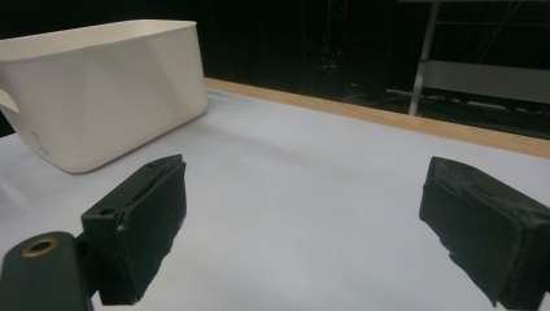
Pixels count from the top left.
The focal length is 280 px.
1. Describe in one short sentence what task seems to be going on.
An open gripper is held over a table near a bin, perhaps to pick something up or put it away, though it isn't holding anything.
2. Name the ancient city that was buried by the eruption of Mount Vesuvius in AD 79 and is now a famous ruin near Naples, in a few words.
Pompeii, in Italy
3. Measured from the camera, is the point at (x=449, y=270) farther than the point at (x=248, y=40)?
No
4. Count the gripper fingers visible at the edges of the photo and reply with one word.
Two
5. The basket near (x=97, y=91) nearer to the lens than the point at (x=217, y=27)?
Yes
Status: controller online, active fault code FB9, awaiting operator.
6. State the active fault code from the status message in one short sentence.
The active fault code is FB9.
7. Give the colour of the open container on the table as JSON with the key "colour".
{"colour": "white"}
